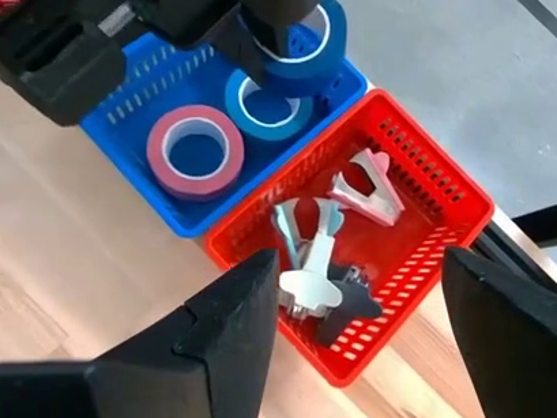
the pink roll at 191,120 how wide
Report lengths in inches. Leave out the unit.
2.3

Depth estimate for the blue basket at 176,78, please. Report lengths in inches. Leave out the unit.
12.2

Give me the range from the camera to the pink roll at 191,120. Report lengths in inches. Leave out the unit.
11.3

